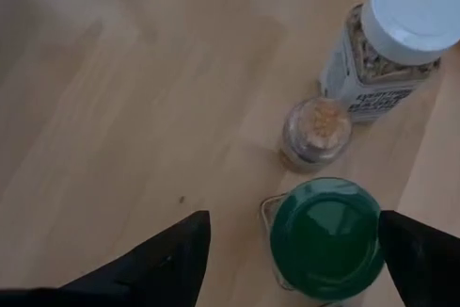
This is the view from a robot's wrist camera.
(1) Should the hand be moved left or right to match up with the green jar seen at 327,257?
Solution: right
